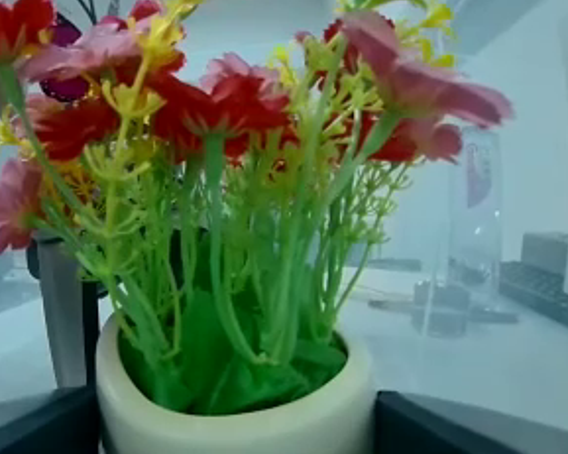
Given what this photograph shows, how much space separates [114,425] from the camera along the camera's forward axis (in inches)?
2.15

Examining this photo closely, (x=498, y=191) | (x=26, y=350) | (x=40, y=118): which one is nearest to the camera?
(x=40, y=118)

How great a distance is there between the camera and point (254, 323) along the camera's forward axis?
0.078 meters

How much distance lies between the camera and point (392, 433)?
66 mm

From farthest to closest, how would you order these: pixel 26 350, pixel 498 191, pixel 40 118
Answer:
pixel 498 191 → pixel 26 350 → pixel 40 118

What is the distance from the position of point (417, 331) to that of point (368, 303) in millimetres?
92

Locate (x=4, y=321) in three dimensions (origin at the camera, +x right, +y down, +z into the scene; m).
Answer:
(-0.389, 0.130, 0.294)

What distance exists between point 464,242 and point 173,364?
373 millimetres

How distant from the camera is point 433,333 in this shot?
0.947ft

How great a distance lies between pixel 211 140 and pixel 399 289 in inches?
14.91

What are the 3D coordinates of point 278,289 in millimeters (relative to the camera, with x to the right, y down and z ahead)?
(-1, 16, 76)

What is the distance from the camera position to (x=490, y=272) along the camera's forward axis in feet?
1.094

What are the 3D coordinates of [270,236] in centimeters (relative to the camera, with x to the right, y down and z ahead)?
(-0.3, 0.2, 7.5)

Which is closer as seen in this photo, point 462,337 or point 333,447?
point 333,447

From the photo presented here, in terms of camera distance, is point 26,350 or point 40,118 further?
point 26,350

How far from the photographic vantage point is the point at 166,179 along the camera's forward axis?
0.224 ft

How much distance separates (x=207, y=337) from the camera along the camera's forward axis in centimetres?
7.3

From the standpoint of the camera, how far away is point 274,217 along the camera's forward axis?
7.5cm

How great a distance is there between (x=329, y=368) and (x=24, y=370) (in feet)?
0.979

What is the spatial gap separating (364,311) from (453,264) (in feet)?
0.412

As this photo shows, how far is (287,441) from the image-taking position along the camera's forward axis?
0.174 ft

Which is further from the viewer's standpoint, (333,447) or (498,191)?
(498,191)
